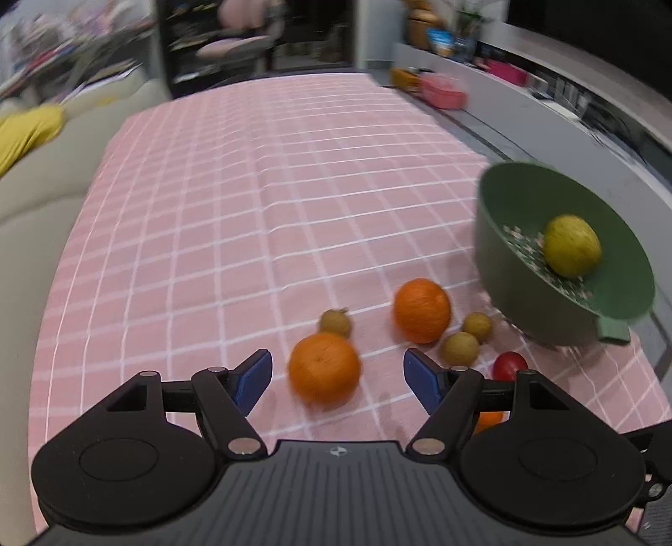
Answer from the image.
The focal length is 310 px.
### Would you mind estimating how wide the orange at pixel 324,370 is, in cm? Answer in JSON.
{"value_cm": 4.7}

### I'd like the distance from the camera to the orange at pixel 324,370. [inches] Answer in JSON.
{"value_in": 7.3}

